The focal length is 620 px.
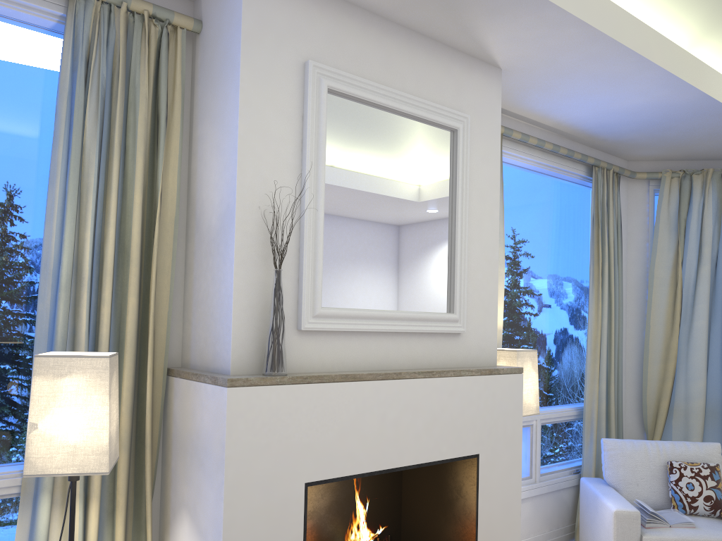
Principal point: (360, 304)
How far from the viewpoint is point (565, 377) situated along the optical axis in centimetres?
399

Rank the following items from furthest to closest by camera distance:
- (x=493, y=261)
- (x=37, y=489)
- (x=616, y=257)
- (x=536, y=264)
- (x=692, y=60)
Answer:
(x=616, y=257), (x=536, y=264), (x=692, y=60), (x=493, y=261), (x=37, y=489)

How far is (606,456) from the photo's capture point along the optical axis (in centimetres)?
347

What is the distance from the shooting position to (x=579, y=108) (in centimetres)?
336

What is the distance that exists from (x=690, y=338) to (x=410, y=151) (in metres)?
2.75

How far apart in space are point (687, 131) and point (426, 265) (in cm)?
220

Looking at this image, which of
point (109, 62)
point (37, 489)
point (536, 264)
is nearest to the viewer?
point (37, 489)

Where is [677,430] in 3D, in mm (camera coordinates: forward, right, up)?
(4186, 2125, -846)

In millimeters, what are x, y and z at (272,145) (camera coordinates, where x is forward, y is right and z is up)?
(2102, -298, 534)

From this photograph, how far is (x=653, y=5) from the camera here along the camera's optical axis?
2.81 m

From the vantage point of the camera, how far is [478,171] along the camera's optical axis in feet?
9.08

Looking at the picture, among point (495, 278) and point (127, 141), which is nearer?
point (127, 141)

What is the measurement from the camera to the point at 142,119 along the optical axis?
6.95 feet

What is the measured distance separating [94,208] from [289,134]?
69cm

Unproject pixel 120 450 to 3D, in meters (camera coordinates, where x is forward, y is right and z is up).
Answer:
(2.06, -0.79, -0.48)

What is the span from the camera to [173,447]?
7.10 ft

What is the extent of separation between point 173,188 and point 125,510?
43.7 inches

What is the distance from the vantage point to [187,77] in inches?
91.5

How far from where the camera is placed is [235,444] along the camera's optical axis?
6.21 feet

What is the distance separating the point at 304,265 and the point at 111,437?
82 centimetres

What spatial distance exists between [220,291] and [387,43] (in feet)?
3.90

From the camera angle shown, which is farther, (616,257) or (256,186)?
(616,257)

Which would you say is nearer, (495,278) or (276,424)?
(276,424)
